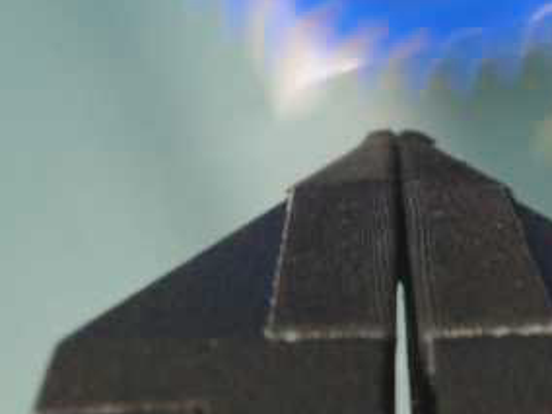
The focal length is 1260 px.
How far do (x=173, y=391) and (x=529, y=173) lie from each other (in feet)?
0.559

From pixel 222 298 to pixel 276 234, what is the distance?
0.016 meters

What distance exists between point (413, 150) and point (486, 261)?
38 millimetres

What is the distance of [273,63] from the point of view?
0.233 meters

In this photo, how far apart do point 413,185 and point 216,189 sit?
0.402 ft

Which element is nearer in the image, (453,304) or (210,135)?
(453,304)

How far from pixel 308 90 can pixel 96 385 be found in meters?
0.155

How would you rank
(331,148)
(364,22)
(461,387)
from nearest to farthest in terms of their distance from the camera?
(461,387)
(364,22)
(331,148)

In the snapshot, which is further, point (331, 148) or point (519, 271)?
point (331, 148)

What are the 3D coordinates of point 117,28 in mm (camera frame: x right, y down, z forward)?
(-29, -33, 233)

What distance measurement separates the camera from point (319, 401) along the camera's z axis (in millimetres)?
85

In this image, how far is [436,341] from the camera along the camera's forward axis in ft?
0.323

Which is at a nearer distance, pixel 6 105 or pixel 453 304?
pixel 453 304

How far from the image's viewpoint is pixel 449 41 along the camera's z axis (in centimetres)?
15.7

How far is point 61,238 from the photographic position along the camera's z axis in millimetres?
263

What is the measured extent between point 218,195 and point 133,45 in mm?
36

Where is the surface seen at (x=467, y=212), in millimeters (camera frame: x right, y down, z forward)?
(19, 1, 122)

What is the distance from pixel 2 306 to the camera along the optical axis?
0.276 m

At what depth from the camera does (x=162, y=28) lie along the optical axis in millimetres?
231

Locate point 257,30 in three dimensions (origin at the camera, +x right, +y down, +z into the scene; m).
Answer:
(-0.003, -0.032, 0.230)

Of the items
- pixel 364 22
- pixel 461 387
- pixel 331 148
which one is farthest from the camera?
pixel 331 148

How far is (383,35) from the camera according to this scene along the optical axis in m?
0.158

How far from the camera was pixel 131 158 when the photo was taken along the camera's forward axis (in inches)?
9.82
